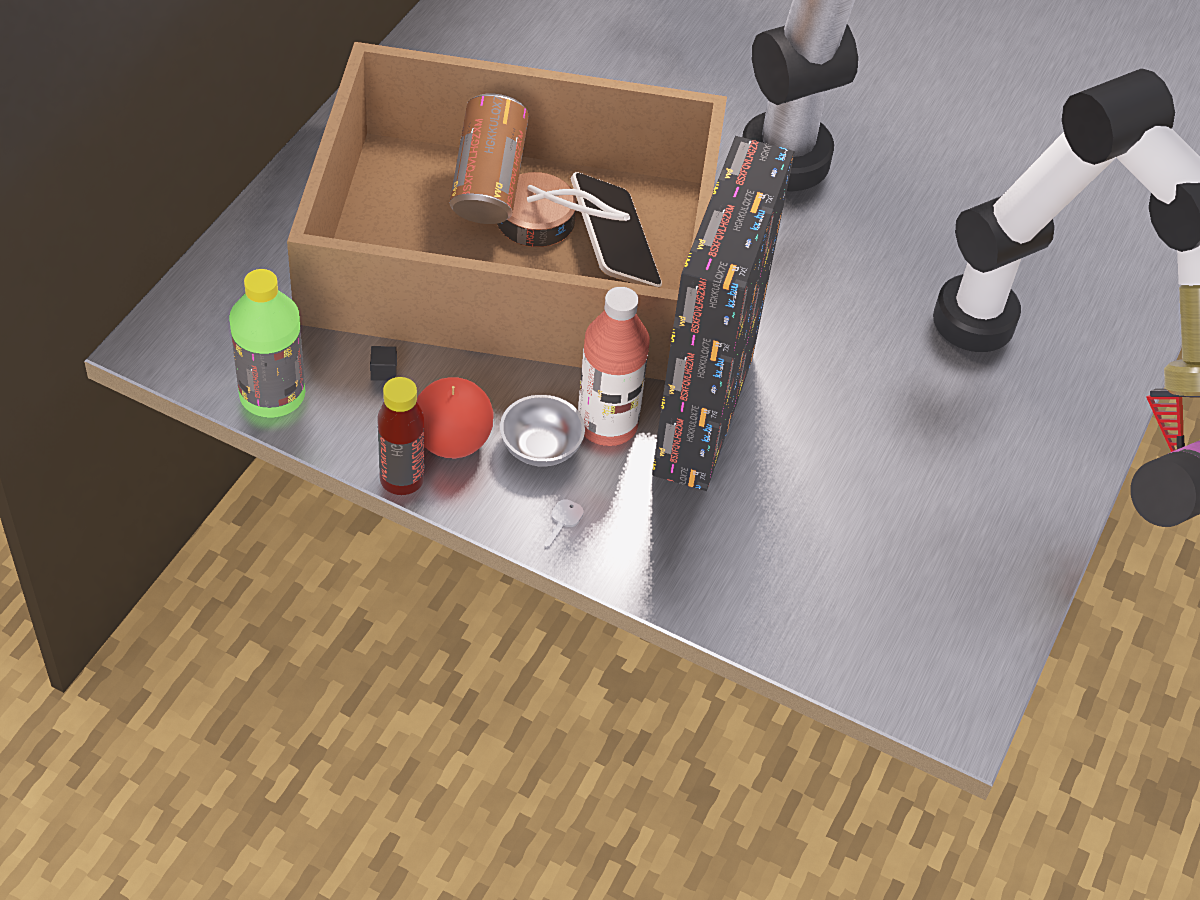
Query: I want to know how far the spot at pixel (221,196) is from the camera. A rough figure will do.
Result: 2.4 meters
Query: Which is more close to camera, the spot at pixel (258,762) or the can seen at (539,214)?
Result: The can seen at (539,214)
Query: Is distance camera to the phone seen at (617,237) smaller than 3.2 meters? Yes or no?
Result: Yes
